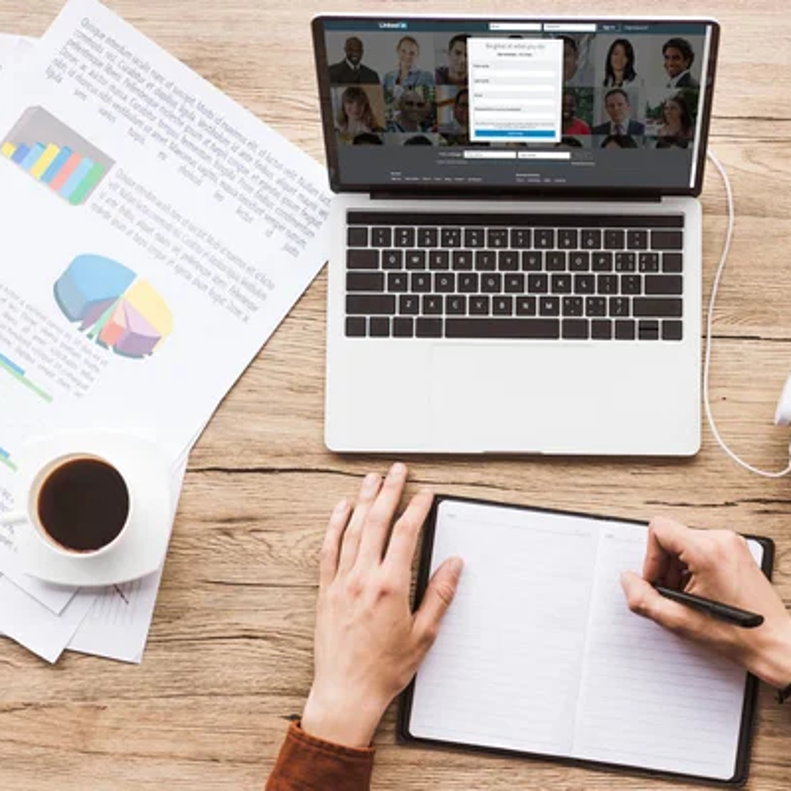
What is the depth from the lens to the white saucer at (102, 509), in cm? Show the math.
Edge pixels: (9, 516), (173, 516)
Actual size across the line of sight ~ 15.2 cm
Size in the image = 173 - 9 = 164 px
Focal length ~ 1090 px
Distance from the camera = focal length * actual size / size in the image = 1090 * 15.2 / 164 = 101.0 cm
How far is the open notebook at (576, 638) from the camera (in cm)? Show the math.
Edge pixels: (408, 686), (752, 733)
Actual size across the line of sight ~ 32.4 cm
Size in the image = sqrt((752 - 408)**2 + (733 - 686)**2) = 347 px
Distance from the camera = focal length * actual size / size in the image = 1090 * 32.4 / 347 = 101.8 cm
